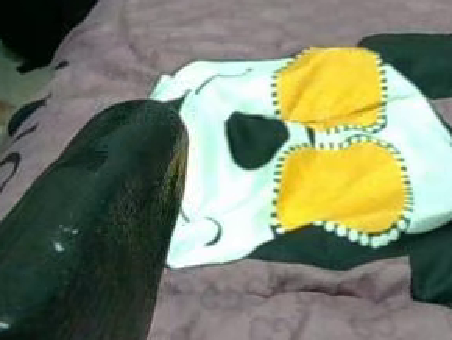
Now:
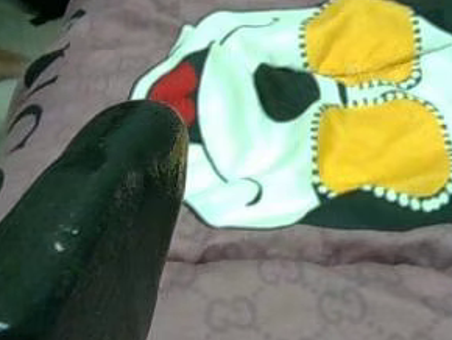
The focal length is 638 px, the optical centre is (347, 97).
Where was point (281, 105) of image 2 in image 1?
[249, 151]
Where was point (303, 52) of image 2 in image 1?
[274, 100]
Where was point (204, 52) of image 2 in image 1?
[180, 100]
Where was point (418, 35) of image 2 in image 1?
[385, 83]
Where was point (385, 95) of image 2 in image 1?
[350, 139]
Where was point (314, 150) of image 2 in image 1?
[275, 192]
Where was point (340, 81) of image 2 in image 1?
[309, 127]
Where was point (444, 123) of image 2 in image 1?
[404, 165]
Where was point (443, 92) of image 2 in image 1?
[405, 136]
